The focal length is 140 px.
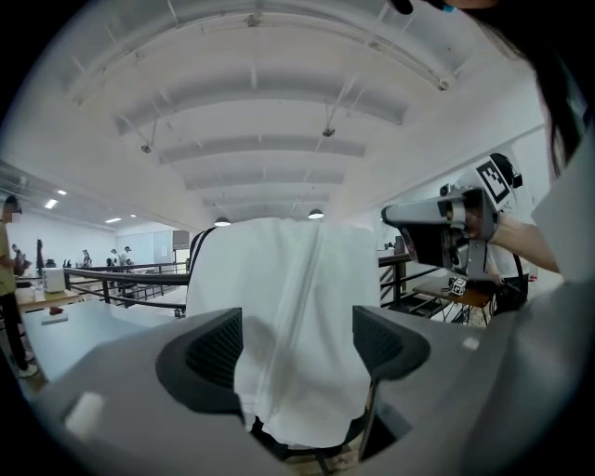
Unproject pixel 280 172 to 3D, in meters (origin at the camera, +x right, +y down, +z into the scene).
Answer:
(-0.548, -2.008, 3.984)

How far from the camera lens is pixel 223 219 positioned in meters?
3.98

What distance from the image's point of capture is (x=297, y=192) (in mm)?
5124

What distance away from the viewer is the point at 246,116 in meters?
2.05

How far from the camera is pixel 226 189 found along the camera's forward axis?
4.28 meters

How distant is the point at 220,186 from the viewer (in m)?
4.08

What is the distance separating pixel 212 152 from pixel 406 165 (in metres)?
4.29

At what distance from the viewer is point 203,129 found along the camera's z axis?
2.08 meters

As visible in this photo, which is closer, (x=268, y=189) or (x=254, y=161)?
(x=254, y=161)

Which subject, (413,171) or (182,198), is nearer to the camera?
(413,171)

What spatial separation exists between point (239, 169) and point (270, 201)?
195.6 cm

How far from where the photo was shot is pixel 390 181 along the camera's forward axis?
2718mm

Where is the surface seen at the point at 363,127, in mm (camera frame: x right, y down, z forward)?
(1408, -2395, 2394)

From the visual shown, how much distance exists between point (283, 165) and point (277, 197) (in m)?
1.65

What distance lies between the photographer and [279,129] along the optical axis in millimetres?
2500

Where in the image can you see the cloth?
(288,316)

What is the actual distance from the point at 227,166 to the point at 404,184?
171.56 inches

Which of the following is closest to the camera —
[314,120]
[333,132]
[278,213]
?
[333,132]
